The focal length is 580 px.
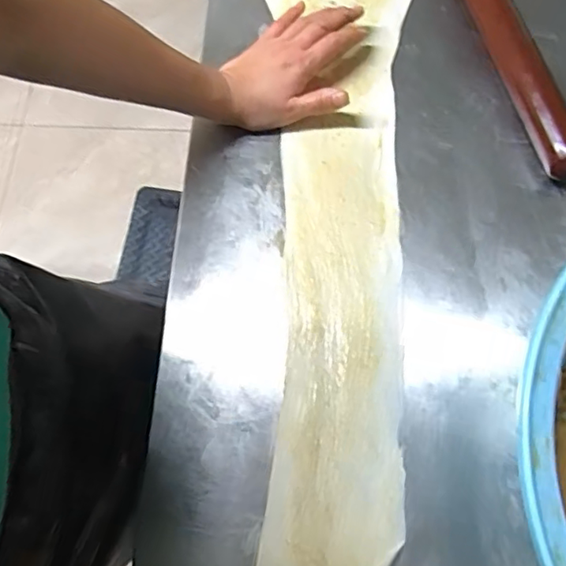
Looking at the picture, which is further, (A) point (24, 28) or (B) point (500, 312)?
(B) point (500, 312)

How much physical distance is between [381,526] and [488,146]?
1.125ft

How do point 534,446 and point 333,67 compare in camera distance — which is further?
point 333,67

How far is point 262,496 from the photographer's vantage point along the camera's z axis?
1.475 feet

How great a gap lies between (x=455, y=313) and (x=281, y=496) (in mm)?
201

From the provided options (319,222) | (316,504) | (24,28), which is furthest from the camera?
(319,222)

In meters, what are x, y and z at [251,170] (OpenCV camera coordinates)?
(-0.028, -0.105, 0.534)

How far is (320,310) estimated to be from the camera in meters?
0.489

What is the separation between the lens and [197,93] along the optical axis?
1.624 ft

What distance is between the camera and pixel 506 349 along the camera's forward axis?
46.8 centimetres

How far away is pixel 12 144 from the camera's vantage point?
159.5cm

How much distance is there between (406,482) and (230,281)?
217 millimetres

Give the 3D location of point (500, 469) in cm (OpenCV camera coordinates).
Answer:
(16.9, 14.4, 44.0)

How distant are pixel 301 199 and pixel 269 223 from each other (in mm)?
36

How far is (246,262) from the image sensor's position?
50.7cm

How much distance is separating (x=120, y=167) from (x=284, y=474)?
125.0 centimetres

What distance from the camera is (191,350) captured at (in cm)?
49.0

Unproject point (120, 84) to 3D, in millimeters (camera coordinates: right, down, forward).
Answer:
(-124, -154, 451)

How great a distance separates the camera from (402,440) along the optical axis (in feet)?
1.471

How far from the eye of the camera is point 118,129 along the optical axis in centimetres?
156.1

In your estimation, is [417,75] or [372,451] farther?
[417,75]

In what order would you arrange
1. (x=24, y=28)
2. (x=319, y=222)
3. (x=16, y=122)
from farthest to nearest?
(x=16, y=122)
(x=319, y=222)
(x=24, y=28)

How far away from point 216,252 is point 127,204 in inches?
42.07
